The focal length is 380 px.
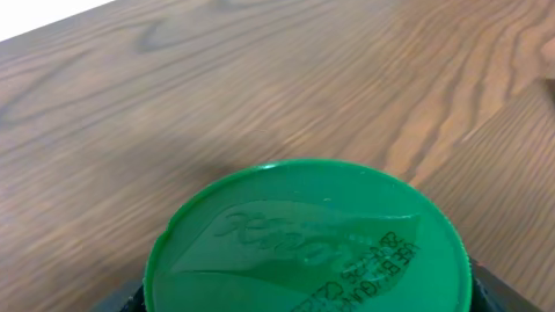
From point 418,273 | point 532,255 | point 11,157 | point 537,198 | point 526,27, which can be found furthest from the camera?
point 526,27

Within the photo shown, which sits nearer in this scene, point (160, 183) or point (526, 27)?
point (160, 183)

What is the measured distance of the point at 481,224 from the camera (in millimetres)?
236

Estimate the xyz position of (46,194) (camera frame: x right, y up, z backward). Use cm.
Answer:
(-15.5, -2.6, -26.2)

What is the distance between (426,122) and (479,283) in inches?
9.51

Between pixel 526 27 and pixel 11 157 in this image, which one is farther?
pixel 526 27

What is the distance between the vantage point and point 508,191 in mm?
250

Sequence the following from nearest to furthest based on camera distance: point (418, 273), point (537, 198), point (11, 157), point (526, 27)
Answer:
1. point (418, 273)
2. point (537, 198)
3. point (11, 157)
4. point (526, 27)

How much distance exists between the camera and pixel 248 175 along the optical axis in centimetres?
8.9

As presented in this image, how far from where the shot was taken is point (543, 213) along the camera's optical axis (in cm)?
23.9

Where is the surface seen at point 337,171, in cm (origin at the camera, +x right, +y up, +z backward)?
(1.4, -0.3, -8.7)

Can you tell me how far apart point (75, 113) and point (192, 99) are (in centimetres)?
9.1

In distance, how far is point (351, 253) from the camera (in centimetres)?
7.2

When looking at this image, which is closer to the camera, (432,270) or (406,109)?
(432,270)

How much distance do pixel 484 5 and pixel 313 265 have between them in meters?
0.435

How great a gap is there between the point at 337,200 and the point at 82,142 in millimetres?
261

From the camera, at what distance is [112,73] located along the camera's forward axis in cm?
33.6

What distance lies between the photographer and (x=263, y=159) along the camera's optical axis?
0.273 meters

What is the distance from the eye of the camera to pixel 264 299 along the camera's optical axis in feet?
0.216

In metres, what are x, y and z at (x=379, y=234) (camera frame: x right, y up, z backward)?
(0.020, -0.016, -0.074)

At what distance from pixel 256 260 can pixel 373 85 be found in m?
0.274

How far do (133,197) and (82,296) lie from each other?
0.065 metres

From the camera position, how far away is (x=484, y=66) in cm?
33.1
